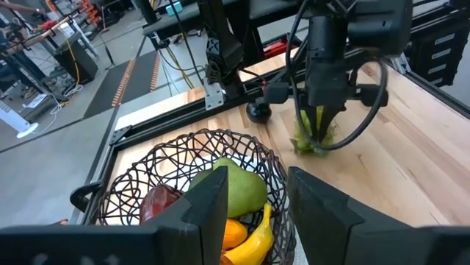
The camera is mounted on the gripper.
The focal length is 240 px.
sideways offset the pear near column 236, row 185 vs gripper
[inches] 0.4 inches left.
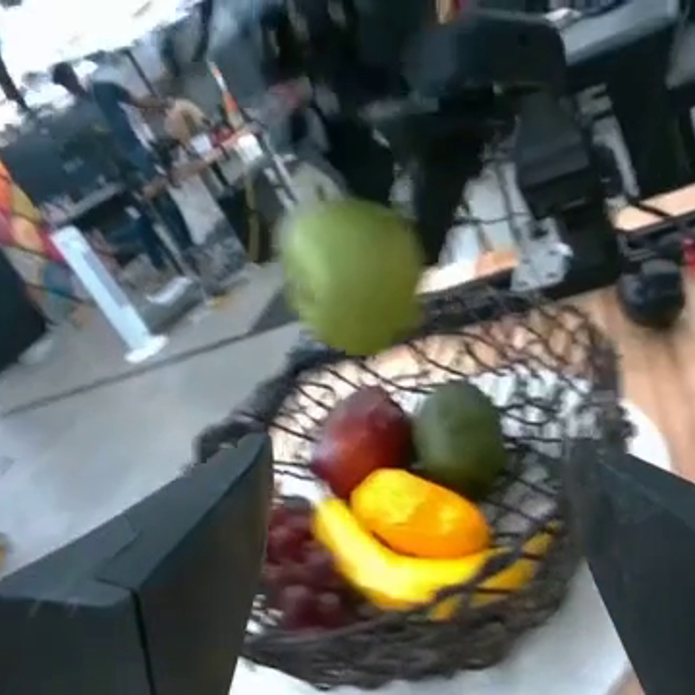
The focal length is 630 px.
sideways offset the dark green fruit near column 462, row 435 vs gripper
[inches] 2.1 inches right.
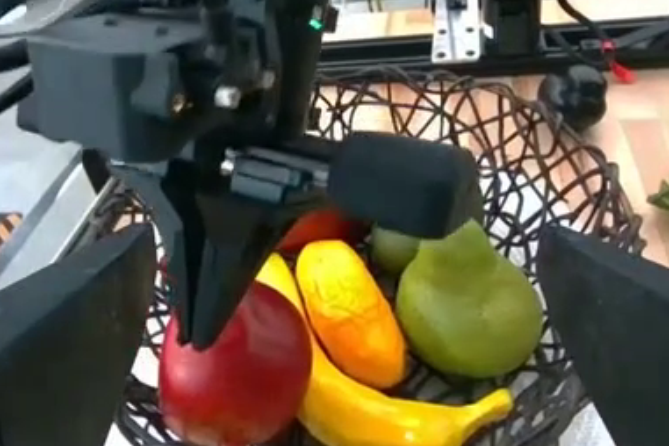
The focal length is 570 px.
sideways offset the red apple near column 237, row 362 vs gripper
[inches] 1.5 inches left.
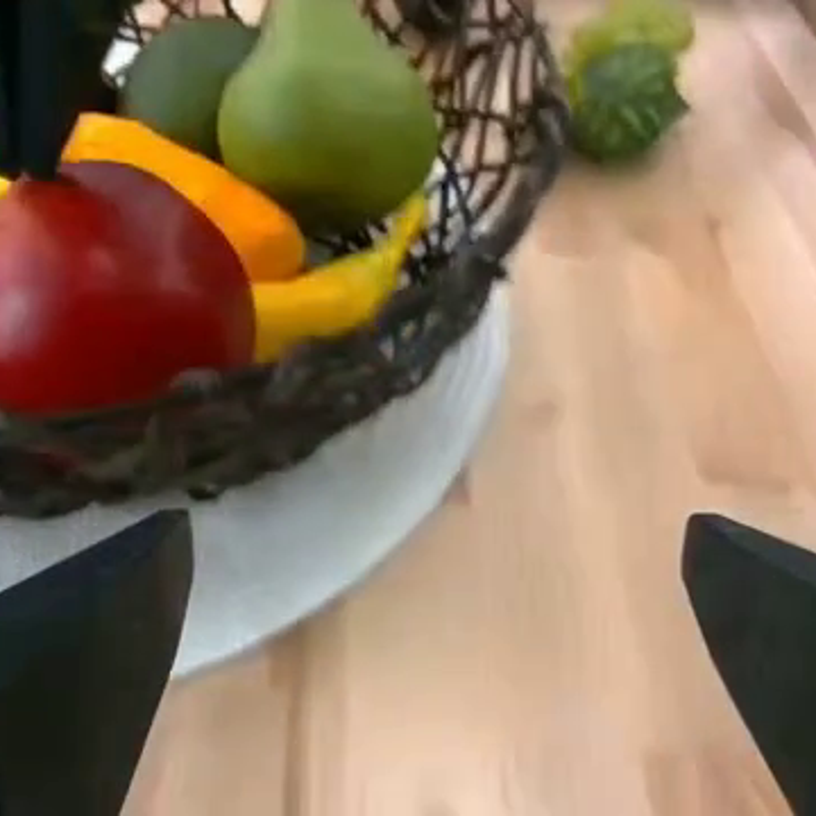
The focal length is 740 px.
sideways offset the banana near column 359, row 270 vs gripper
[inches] 0.7 inches left.
